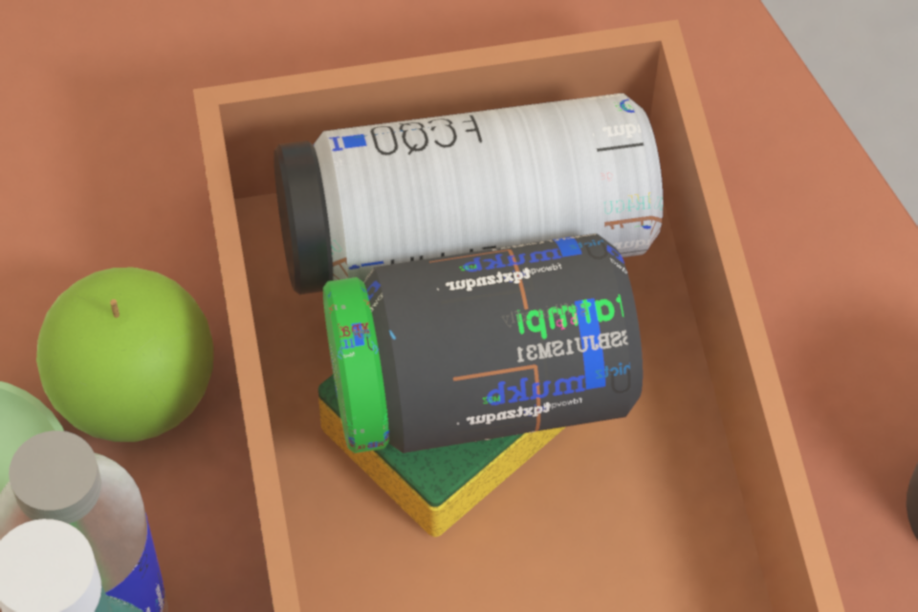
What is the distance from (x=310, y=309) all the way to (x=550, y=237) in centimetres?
12.4

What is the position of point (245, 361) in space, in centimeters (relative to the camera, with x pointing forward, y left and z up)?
(89.1, 8.0, -2.1)

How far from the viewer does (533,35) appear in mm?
1058

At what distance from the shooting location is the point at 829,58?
183.2 centimetres

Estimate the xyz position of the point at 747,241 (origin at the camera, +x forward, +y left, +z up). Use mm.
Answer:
(1007, -123, 27)

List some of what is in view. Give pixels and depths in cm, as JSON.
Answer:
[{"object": "bottle", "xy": [90, 506], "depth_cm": 81.2}]

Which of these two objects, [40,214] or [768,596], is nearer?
[768,596]

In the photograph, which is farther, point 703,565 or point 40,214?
point 40,214

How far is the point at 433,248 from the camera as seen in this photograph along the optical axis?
905 millimetres

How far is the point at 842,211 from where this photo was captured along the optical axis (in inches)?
39.96

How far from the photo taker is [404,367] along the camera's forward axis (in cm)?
85.9

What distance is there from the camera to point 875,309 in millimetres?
992

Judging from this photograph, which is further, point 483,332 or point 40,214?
point 40,214

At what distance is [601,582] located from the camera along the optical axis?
92.6cm

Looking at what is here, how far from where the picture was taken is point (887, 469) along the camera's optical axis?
95.5cm

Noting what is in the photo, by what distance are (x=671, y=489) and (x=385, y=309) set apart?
0.513 ft

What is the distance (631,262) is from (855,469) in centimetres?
12.9

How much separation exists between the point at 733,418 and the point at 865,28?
3.175 ft
